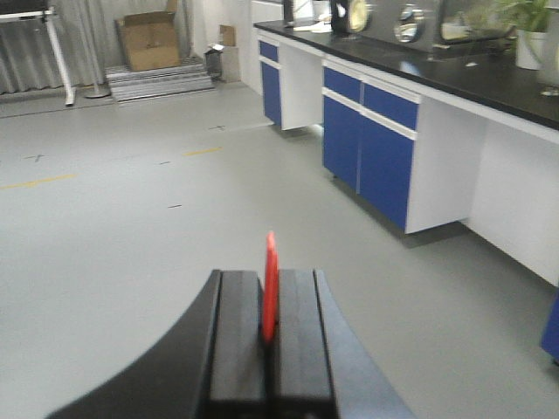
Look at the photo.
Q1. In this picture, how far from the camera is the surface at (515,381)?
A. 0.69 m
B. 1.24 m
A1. B

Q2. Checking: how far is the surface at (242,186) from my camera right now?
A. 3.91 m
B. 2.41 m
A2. B

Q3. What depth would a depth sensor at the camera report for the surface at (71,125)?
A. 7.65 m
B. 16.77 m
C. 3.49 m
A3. C

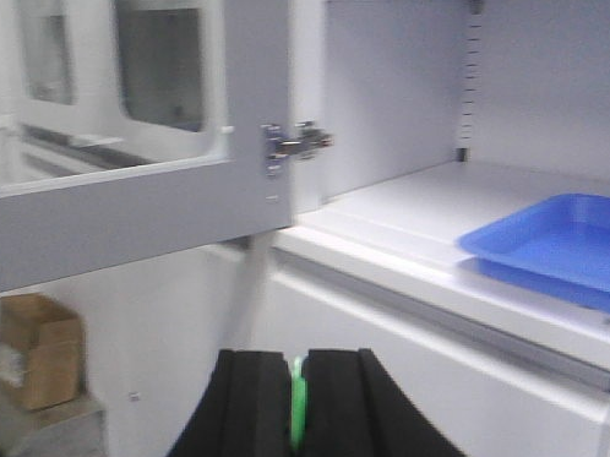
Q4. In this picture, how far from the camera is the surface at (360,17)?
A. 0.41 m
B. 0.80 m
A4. B

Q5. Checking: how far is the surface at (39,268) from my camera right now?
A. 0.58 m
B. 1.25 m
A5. A

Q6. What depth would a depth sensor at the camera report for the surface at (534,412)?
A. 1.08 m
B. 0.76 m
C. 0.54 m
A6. C

